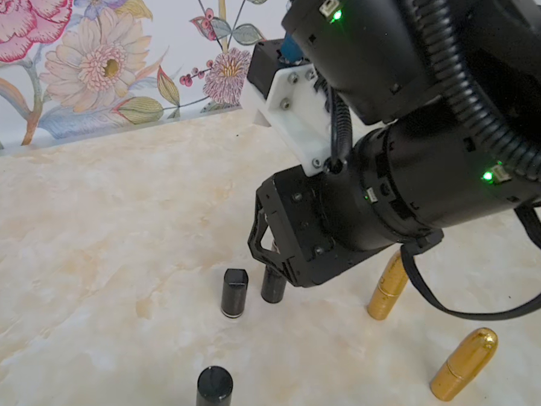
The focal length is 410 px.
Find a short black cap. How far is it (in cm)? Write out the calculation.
Pixel: (234, 294)
Edges: (231, 317), (237, 268)
Apparent span = sqrt((237 - 231)**2 + (317 - 268)**2) = 49 px
Physical span ~ 4.2 cm
Distance from the camera = focal length * physical span / apparent span = 410 * 4.2 / 49 = 35.1 cm
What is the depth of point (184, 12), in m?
0.52
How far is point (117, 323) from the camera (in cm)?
33.5
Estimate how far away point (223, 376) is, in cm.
22.4
